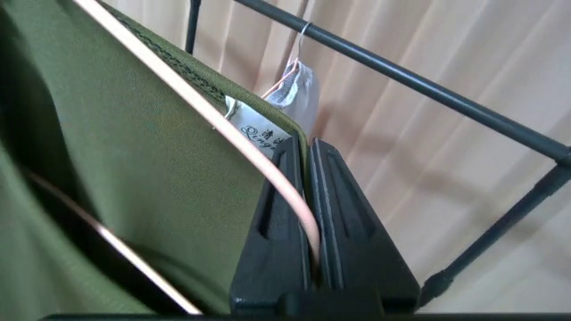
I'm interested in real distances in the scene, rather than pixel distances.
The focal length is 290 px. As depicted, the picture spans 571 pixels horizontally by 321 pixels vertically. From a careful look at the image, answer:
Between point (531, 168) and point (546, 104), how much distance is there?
0.147 m

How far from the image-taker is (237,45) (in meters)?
0.807

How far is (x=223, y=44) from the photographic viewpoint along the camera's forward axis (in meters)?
0.855

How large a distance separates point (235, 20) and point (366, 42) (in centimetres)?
35.4

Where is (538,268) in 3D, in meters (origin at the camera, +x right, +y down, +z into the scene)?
(0.653, 0.271, 0.748)

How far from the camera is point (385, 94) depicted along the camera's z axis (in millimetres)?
712

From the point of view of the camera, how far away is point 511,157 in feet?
2.131

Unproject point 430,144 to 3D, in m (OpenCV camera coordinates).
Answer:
(0.360, -0.045, 0.720)

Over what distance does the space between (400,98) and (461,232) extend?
408 millimetres

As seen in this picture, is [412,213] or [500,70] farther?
[412,213]

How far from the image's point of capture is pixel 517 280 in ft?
2.594

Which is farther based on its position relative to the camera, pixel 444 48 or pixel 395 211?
pixel 395 211

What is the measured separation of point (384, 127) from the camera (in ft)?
2.471

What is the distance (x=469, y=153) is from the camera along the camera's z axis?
0.687 m

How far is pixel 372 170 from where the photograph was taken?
83.1 centimetres

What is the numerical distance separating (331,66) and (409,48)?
0.185m

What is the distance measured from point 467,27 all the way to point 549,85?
0.190 metres

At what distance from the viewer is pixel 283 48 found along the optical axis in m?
0.752

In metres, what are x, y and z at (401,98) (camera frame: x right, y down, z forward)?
(0.282, -0.155, 0.700)

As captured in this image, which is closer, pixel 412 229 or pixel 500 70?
pixel 500 70

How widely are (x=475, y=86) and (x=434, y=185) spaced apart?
0.881 feet
